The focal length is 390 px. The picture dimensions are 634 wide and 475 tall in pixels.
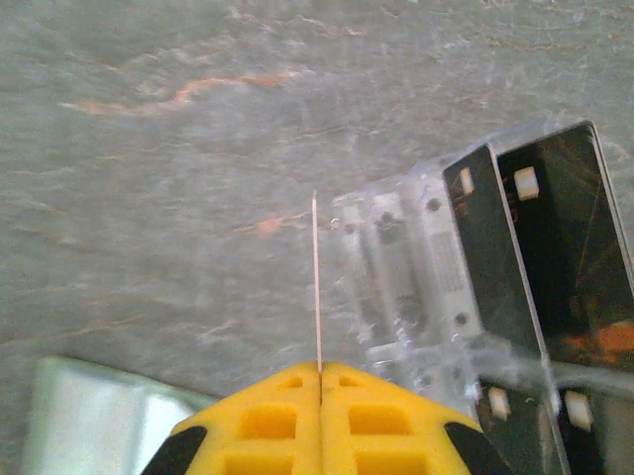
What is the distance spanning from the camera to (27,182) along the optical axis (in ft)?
0.966

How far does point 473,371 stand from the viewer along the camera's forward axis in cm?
20.3

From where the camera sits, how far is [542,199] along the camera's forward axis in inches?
5.85

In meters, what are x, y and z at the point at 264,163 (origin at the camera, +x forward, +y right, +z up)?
(0.265, -0.038, 0.048)

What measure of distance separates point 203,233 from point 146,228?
0.045 meters

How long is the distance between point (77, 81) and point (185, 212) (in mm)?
133

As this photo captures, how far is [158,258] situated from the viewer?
27.7 cm

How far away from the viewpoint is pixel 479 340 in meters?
0.202

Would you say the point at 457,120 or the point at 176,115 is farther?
the point at 176,115

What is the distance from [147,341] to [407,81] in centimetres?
25.5

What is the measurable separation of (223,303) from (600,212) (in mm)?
221

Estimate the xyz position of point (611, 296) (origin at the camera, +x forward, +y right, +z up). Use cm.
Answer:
(13.3, 10.1, -2.2)

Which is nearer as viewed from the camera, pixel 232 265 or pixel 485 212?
pixel 485 212

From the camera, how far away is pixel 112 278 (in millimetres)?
283

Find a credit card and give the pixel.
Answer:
(317,287)

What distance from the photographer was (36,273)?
0.293m

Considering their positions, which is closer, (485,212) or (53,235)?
(485,212)

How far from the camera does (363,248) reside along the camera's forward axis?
0.254 m
